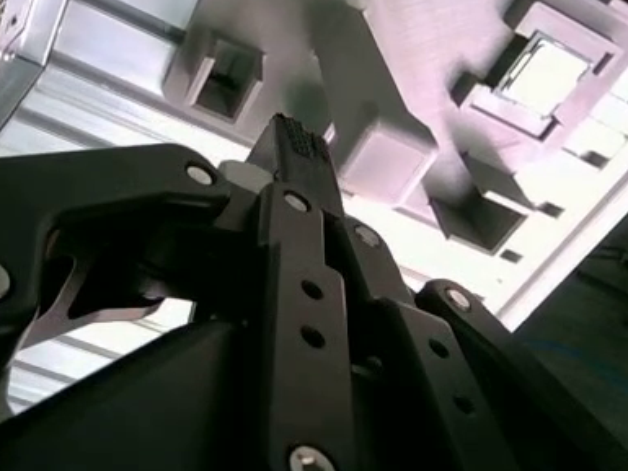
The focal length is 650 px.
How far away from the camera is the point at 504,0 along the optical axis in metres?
0.330

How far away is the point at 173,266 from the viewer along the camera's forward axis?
0.364ft

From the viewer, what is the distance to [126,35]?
32.6 cm

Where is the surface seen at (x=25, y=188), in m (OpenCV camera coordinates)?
(-0.041, -0.007, 0.088)

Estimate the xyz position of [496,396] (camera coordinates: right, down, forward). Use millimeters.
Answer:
(30, 27, 113)

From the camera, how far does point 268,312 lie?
87 millimetres

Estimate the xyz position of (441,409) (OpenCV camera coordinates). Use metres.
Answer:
(0.016, 0.022, 0.085)

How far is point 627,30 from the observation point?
0.344 meters

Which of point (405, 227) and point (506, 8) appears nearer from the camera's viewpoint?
point (506, 8)

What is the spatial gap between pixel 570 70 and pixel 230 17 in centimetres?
17.7

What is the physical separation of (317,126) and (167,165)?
248 millimetres

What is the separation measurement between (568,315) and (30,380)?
146.8 centimetres

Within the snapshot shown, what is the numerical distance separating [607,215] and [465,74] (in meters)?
0.146

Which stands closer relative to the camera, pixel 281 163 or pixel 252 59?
pixel 281 163

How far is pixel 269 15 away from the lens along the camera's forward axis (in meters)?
0.324

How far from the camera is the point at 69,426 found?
0.064 meters

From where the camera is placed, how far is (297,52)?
0.336 m

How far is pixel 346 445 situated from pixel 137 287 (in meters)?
0.051

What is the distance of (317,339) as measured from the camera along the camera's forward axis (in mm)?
89

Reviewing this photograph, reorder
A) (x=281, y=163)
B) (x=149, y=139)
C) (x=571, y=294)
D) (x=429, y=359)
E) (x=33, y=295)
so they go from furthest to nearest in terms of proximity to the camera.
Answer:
(x=571, y=294)
(x=149, y=139)
(x=281, y=163)
(x=429, y=359)
(x=33, y=295)

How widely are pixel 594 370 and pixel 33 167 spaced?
1.921 metres

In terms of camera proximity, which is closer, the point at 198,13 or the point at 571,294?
the point at 198,13

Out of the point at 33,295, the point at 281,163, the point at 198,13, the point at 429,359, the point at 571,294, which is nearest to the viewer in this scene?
the point at 33,295
